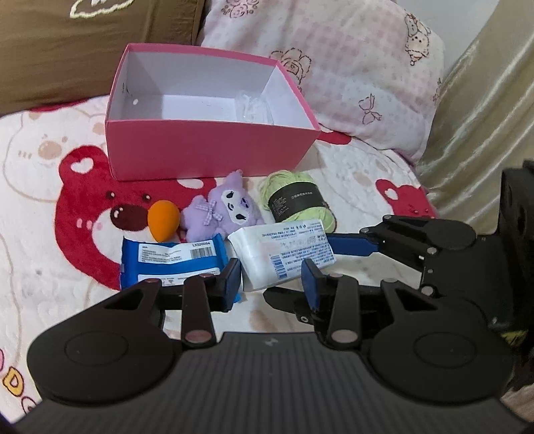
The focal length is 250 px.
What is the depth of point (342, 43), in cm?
42.8
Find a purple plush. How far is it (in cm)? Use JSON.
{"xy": [224, 210], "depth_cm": 30.1}
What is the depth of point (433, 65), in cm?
46.6
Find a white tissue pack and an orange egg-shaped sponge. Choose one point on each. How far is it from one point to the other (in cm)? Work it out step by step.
White tissue pack: at (280, 254), depth: about 15.4 cm
Orange egg-shaped sponge: at (164, 220), depth: about 26.3 cm
Difference across the image: about 12.6 cm
Depth difference = 26.3 - 15.4 = 10.9 cm
Straight-line distance = sqrt(difference across the image^2 + depth difference^2) = sqrt(12.6^2 + 10.9^2) = 16.7 cm
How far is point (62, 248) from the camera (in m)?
0.215
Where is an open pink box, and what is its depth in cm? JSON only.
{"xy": [210, 157], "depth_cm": 31.6}
